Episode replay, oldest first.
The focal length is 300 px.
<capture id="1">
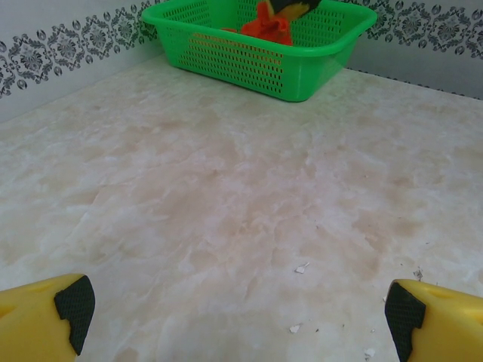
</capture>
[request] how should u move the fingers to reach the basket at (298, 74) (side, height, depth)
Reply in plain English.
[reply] You'd move 0.085 meters right, 0.027 meters up and 0.379 meters forward.
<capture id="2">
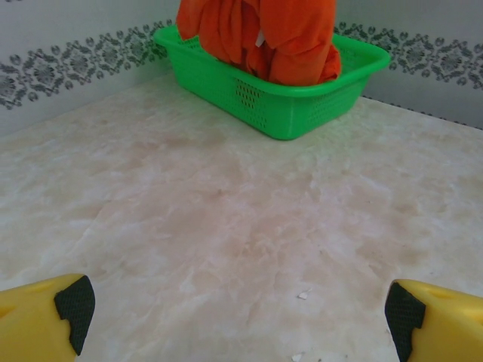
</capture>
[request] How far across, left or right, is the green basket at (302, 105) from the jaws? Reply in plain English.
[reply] Maybe 0.082 meters right.
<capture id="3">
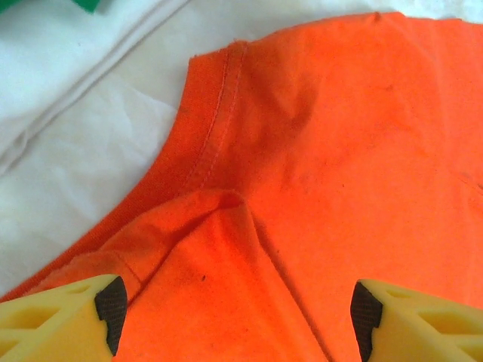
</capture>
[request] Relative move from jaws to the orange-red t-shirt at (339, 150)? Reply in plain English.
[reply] 0.066 meters right, 0.007 meters up and 0.114 meters forward to get there.
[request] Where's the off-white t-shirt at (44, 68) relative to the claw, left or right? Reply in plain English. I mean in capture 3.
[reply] Left, as far as I can tell.
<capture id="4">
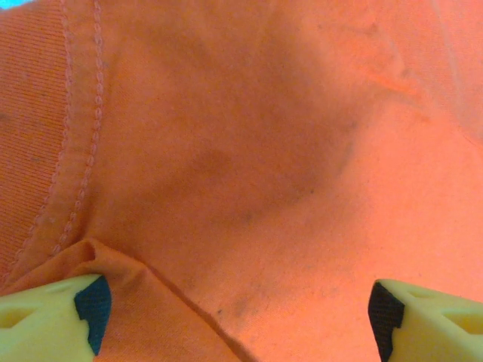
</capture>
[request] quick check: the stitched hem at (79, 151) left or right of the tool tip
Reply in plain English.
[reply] For the stitched hem at (79, 151), it's left.
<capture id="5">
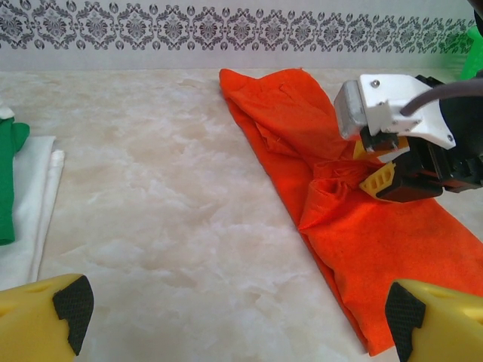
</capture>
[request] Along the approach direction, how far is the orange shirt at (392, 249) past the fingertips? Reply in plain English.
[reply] 0.156 meters forward.
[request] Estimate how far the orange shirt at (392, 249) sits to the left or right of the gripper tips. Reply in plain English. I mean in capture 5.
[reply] I'd say 0.146 meters right.
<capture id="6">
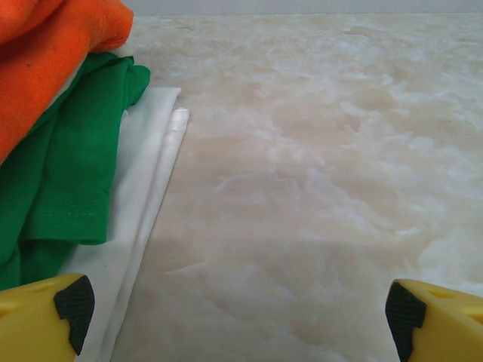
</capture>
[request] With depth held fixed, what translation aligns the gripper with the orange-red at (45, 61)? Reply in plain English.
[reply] Jog 0.083 meters left and 0.064 meters up.
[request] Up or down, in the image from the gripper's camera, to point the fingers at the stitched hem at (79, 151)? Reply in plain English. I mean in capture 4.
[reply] Up, toward the stitched hem at (79, 151).
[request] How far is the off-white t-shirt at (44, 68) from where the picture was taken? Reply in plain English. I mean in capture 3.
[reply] Approximately 0.112 meters.
